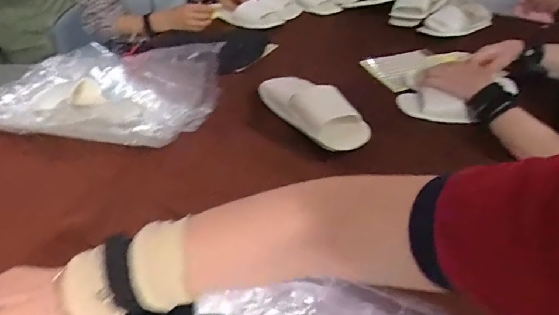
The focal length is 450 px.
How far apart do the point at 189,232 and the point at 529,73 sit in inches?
36.42

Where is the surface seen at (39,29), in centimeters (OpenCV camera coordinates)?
(-103.1, -54.9, 191.9)

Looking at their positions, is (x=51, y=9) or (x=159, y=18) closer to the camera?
(x=159, y=18)

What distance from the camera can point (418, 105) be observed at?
926 mm

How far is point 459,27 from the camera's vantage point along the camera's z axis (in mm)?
1227

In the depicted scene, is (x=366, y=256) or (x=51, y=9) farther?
(x=51, y=9)

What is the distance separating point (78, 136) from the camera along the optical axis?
0.799 m

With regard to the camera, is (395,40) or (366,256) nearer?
(366,256)

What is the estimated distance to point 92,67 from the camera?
3.371 feet

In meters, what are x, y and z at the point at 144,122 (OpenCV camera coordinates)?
(-0.248, -0.064, 0.818)

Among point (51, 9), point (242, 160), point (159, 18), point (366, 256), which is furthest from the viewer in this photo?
point (51, 9)

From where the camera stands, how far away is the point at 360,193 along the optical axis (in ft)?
1.143

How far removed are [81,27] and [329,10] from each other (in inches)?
29.50

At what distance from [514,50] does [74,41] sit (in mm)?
1231

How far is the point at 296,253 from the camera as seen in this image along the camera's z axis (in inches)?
14.29

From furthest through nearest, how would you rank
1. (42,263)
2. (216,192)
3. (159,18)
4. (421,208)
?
(159,18), (216,192), (42,263), (421,208)

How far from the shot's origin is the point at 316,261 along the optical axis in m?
0.361

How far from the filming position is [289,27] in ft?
4.115

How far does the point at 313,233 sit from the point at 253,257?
0.177ft

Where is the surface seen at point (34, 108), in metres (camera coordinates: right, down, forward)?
(-0.471, -0.095, 0.857)

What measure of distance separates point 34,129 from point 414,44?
39.05 inches

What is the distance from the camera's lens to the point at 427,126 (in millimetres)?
882

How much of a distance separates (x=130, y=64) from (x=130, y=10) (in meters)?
0.346
